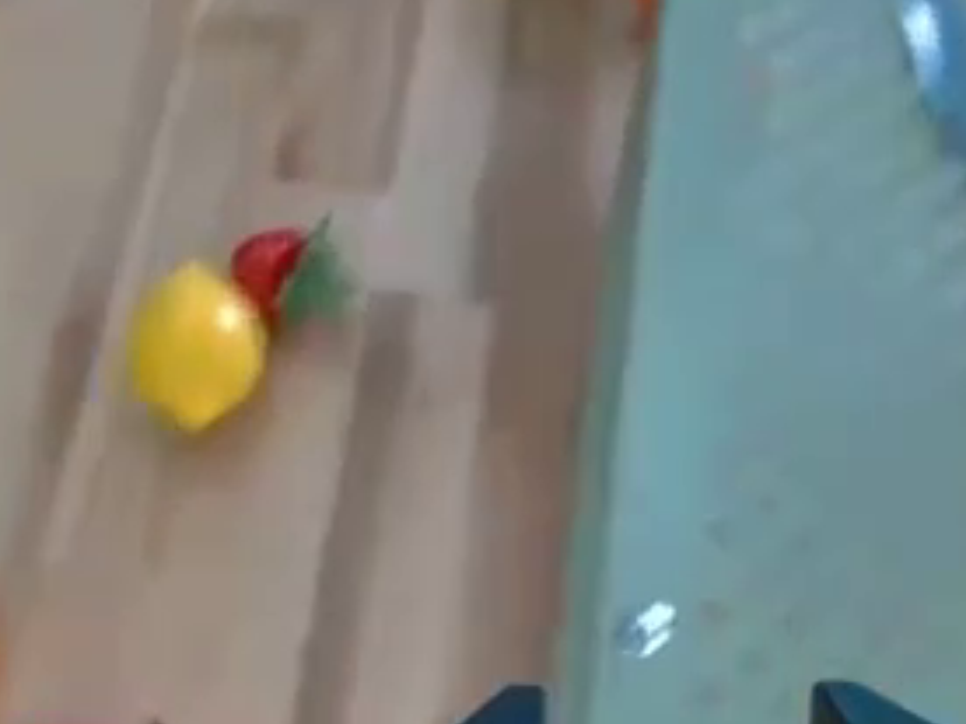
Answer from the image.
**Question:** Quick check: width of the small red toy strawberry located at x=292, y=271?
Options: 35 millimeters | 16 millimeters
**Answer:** 35 millimeters

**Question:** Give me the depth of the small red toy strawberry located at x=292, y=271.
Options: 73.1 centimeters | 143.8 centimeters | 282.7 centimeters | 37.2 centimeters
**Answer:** 37.2 centimeters

